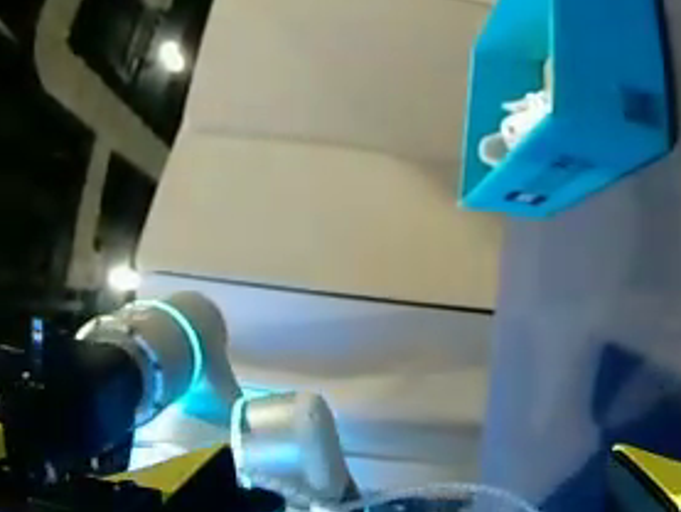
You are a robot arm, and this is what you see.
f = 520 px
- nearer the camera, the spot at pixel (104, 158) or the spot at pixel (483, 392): spot at pixel (483, 392)
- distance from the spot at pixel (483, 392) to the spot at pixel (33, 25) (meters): 4.64
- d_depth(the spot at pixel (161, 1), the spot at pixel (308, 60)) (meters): 2.84
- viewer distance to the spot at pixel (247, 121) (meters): 2.20
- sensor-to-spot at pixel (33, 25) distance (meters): 3.75
